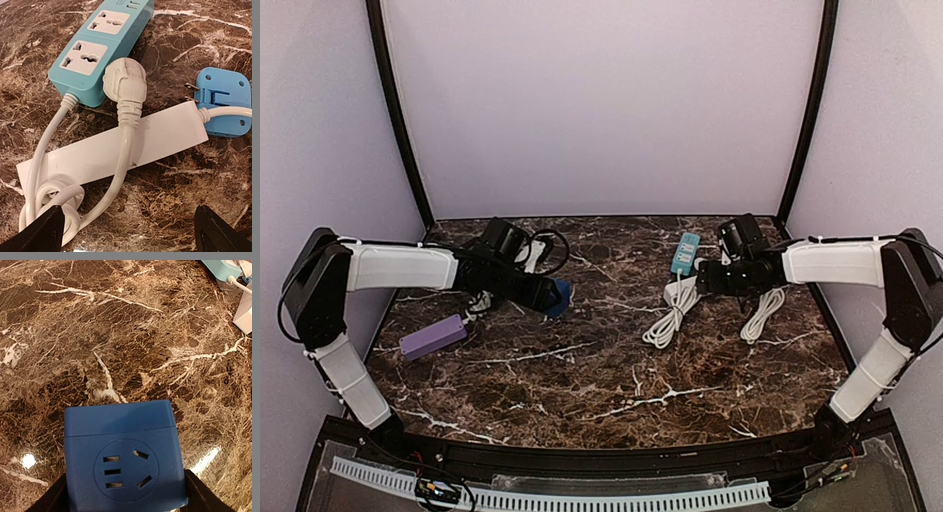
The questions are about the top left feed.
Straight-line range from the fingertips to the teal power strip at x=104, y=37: 14.6 cm.
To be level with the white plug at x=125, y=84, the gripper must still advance 5.2 cm.
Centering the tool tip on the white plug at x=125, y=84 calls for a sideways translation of 0.2 cm to the left.
